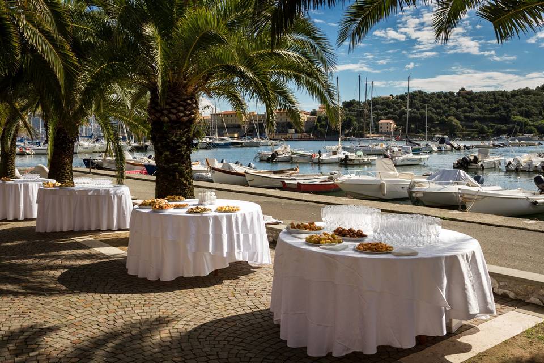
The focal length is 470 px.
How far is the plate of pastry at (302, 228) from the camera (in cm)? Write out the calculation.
Edges: (285, 227), (323, 227)
Actual size ≈ 39.3 cm
Size in the image = 323 − 285 = 38 px
Depth = focal length × actual size / size in the image = 470 × 39.3 / 38 = 486.1 cm
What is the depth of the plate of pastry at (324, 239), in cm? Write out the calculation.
Edges: (305, 242), (341, 238)
Actual size ≈ 33.4 cm
Size in the image = √((341 − 305)² + (242 − 238)²) = 36 px
Depth = focal length × actual size / size in the image = 470 × 33.4 / 36 = 436.1 cm
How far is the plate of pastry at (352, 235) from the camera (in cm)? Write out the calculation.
Edges: (333, 233), (367, 235)
Actual size ≈ 33.3 cm
Size in the image = √((367 − 333)² + (235 − 233)²) = 34 px
Depth = focal length × actual size / size in the image = 470 × 33.3 / 34 = 460.3 cm
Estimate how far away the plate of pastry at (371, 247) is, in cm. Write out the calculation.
Edges: (354, 248), (393, 248)
Actual size ≈ 33.4 cm
Size in the image = 393 − 354 = 39 px
Depth = focal length × actual size / size in the image = 470 × 33.4 / 39 = 402.5 cm
